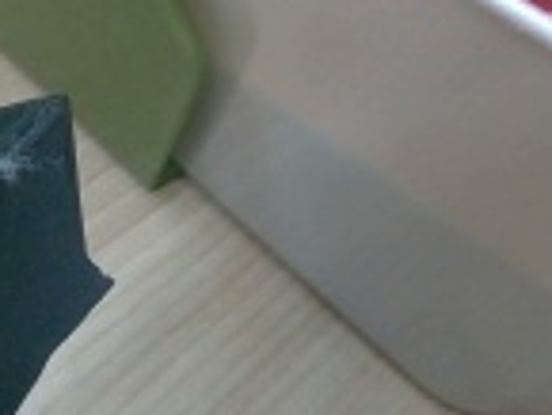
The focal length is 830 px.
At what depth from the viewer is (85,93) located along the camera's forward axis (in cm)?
21.2

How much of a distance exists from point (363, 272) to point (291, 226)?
2.2 cm

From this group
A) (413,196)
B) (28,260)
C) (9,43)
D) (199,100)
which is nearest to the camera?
(28,260)

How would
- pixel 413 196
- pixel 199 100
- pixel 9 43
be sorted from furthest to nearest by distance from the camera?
pixel 9 43, pixel 199 100, pixel 413 196

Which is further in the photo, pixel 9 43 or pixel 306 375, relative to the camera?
pixel 9 43

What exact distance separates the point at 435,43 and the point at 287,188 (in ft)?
0.237

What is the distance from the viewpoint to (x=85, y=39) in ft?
0.624

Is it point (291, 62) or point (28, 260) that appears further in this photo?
point (291, 62)

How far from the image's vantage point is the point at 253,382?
190 mm

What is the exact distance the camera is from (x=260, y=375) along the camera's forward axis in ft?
0.627

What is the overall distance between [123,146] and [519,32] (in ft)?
0.452

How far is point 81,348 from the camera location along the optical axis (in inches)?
7.74

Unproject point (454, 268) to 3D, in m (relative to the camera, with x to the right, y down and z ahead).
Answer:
(0.030, 0.010, 0.140)

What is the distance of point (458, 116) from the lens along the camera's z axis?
4.31 inches

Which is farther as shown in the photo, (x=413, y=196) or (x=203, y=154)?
(x=203, y=154)

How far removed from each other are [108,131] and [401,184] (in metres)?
0.103

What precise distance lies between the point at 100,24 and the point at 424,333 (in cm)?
9.3

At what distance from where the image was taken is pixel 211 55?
159 mm

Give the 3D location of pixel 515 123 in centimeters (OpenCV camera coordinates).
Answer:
(2.9, -1.0, 9.7)

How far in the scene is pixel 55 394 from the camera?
0.191m

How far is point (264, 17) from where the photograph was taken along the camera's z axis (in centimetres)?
13.4

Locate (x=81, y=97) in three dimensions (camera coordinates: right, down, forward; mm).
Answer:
(-49, -29, 217)

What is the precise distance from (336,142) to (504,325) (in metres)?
0.042
